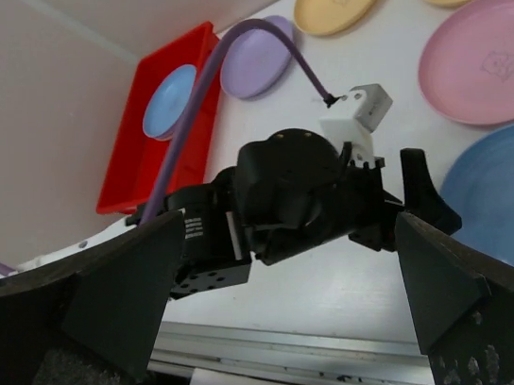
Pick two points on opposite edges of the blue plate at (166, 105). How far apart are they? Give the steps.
Physical span ≈ 20.2 cm
Edge pixels: (150, 137), (187, 64)
Span in the image = √((187 - 150)² + (137 - 64)²) = 82 px
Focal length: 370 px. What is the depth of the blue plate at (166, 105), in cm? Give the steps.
Distance from the camera = focal length × physical span / span in the image = 370 × 20.2 / 82 = 91.1 cm
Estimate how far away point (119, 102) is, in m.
0.99
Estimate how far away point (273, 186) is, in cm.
24.2
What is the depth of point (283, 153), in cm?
25.2
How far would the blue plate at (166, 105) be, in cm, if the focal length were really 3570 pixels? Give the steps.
Distance from the camera = focal length × physical span / span in the image = 3570 × 20.2 / 82 = 879.4 cm
